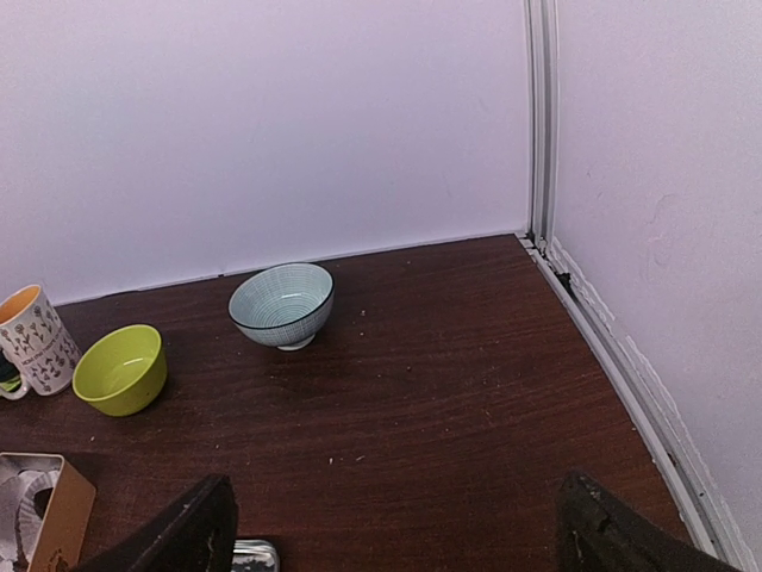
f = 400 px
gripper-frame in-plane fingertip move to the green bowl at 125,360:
30.4 cm left, then 15.2 cm down
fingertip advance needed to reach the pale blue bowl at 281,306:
32.6 cm
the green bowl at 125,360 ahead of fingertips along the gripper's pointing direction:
26.1 cm
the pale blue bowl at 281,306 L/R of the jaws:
Left
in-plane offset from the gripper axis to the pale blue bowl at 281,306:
11.9 cm left, then 11.1 cm down
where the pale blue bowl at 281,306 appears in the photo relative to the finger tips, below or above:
Above
